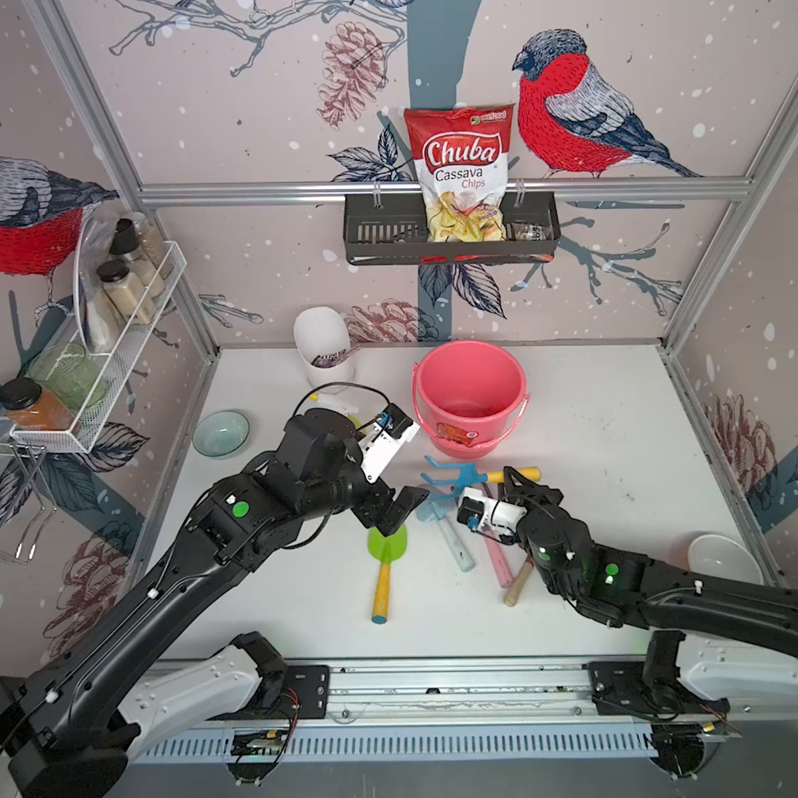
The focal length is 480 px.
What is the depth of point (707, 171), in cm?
95.6
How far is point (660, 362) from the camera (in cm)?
121.2
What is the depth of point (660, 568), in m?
0.56
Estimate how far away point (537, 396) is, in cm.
113.7
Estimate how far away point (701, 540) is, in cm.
85.1
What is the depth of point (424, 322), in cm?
124.5
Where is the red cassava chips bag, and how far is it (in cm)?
(463, 173), 83.5 cm
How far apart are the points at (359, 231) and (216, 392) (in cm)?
52.6
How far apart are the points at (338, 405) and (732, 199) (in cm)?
87.6
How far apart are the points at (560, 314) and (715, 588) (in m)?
0.83
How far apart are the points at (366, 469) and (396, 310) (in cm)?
69.3
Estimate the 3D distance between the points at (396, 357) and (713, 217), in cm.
78.1
